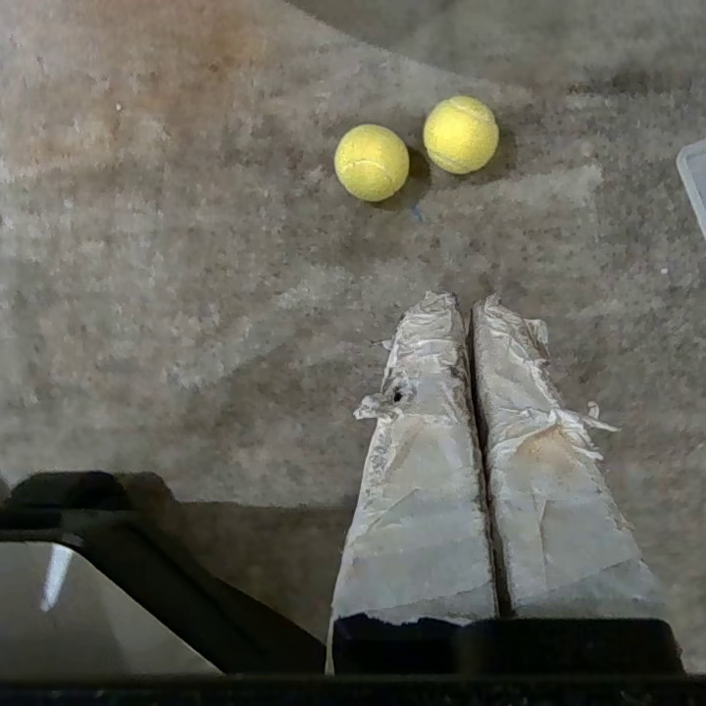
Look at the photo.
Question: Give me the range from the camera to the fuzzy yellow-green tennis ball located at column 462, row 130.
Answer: Somewhere near 54.5 centimeters.

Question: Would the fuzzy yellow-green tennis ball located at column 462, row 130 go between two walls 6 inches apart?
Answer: Yes

